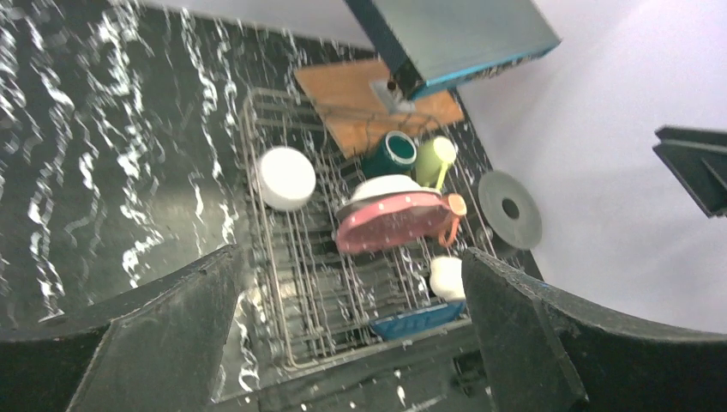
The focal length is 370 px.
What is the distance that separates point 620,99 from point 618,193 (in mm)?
194

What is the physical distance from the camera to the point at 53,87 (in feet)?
1.781

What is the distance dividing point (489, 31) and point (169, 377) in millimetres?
682

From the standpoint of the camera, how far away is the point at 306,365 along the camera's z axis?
540mm

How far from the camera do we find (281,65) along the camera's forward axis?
0.787 meters

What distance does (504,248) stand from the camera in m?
0.848

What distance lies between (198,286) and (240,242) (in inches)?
19.46

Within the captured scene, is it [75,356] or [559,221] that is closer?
[75,356]

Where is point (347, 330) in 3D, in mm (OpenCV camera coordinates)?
(-15, 196, 601)

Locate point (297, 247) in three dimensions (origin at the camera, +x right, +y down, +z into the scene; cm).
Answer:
(-10.0, 6.4, 62.3)

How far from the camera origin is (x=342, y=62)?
88.9 centimetres

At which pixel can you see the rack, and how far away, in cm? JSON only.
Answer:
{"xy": [301, 284], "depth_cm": 59.4}

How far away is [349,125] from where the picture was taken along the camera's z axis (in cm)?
79.1

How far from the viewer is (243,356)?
515 millimetres

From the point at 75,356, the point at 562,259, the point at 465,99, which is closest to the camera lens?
the point at 75,356

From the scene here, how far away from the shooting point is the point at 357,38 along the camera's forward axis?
929 millimetres

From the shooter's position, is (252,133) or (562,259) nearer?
(252,133)

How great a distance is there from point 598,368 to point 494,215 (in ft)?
2.591
